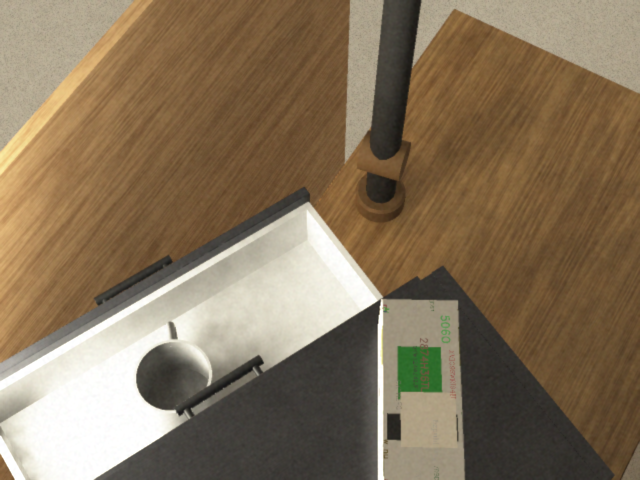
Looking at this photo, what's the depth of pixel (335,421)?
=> Approximately 1.03m.
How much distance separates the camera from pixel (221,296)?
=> Approximately 1.34m.
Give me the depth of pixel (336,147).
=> Approximately 2.41m.
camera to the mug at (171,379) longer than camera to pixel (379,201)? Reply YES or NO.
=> NO.
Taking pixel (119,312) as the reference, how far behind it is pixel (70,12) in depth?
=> Approximately 1.64m.
